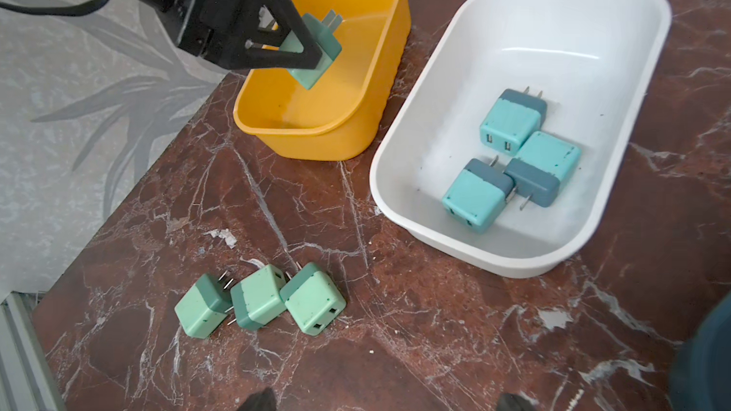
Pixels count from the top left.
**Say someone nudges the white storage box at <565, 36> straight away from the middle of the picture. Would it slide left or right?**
Right.

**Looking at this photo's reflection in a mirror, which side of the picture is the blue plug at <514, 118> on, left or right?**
Left.

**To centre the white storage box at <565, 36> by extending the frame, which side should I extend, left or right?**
Right.

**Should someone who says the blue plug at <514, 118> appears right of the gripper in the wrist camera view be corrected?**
No.

